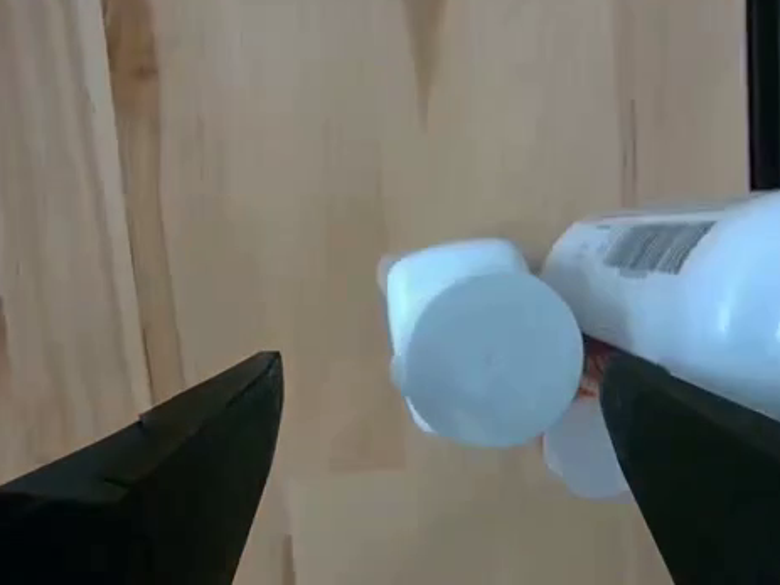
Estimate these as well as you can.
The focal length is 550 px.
(1) what's the side-to-side gap from the fingers to the white bottle seen at x=769, y=292
Solution: right by 0.055 meters
(2) Tell me how far into the scene the white bottle seen at x=769, y=292 sits, measured from the camera.
Solution: 0.097 meters
(3) My hand camera: how far up or down to the white bottle seen at x=769, y=292 from my aim?
Solution: up by 0.021 meters
